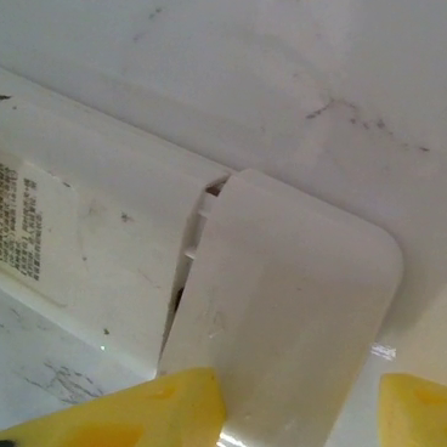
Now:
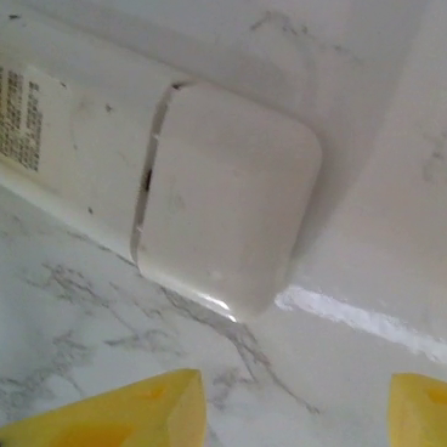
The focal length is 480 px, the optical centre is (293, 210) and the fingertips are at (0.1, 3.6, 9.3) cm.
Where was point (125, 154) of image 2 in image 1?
[148, 273]
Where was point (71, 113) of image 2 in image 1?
[77, 218]
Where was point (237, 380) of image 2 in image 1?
out of view
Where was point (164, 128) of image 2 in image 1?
[199, 242]
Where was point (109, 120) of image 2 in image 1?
[127, 231]
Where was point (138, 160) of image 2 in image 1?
[165, 281]
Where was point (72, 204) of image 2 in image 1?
[83, 322]
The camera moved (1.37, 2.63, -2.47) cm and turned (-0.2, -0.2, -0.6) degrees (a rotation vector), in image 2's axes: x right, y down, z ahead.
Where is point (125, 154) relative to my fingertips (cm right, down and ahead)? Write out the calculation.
Match in image 1: (148, 273)
Lens distortion: small
Without the rotation = (148, 273) rotated by (0.2, 0.2, 0.6) degrees = (149, 270)
Parallax in y = 270 - 154 = 116 px
Pixels from centre = 270 - 210 = 60 px
Depth = (focal length * move down - pixels from centre * move ahead) / parallax = (480 * 2.63 - 60 * (-2.47)) / 116 = (1262.4 - (-148.2)) / 116 = 1410.6 / 116 = 12.2 cm
Right of the camera = (x - centre x) * depth / focal length = (125 - 293) * 12.2 / 480 = -4.3 cm
Down from the camera = (y - centre y) * depth / focal length = (154 - 210) * 12.2 / 480 = -1.4 cm
From the fingertips = (right, down, depth) - fingertips = (-4.3, -1.4, 12.2) - (0.1, 3.6, 9.3) = (-4.4, -5.0, 2.9) cm
Between the fingers? no
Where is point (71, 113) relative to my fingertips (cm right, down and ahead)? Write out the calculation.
Match in image 1: (77, 218)
Lens distortion: small
Without the rotation = (77, 218) rotated by (0.2, 0.2, 0.6) degrees = (79, 214)
Parallax in y = 214 - 113 = 101 px
Pixels from centre = 214 - 210 = 4 px
Depth = (focal length * move down - pixels from centre * move ahead) / parallax = (480 * 2.63 - 4 * (-2.47)) / 101 = (1262.4 - (-9.88)) / 101 = 1272.28 / 101 = 12.6 cm
Right of the camera = (x - centre x) * depth / focal length = (71 - 293) * 12.6 / 480 = -5.8 cm
Down from the camera = (y - centre y) * depth / focal length = (113 - 210) * 12.6 / 480 = -2.5 cm
From the fingertips = (right, down, depth) - fingertips = (-5.8, -2.5, 12.6) - (0.1, 3.6, 9.3) = (-5.9, -6.1, 3.3) cm
Between the fingers? no
